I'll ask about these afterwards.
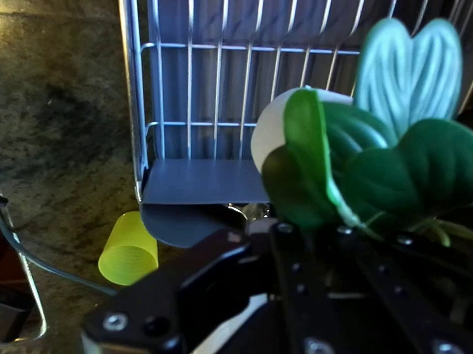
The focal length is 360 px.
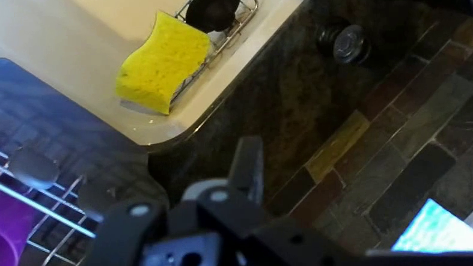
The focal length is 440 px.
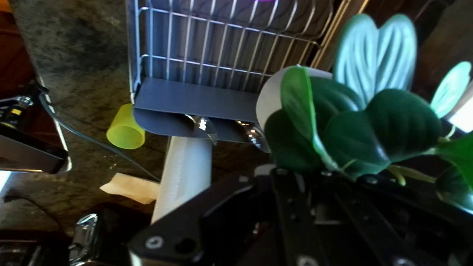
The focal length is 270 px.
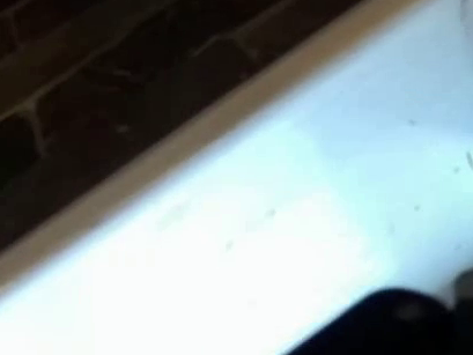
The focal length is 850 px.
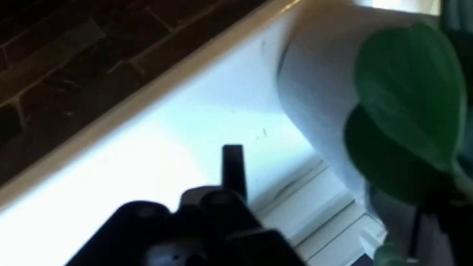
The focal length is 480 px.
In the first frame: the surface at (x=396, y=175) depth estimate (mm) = 132
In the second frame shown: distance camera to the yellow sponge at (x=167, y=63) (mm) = 553
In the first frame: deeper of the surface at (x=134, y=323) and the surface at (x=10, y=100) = surface at (x=10, y=100)
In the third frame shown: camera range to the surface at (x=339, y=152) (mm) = 133
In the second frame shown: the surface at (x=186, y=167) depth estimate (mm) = 546
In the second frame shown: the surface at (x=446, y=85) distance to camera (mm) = 436
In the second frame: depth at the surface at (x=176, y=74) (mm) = 558
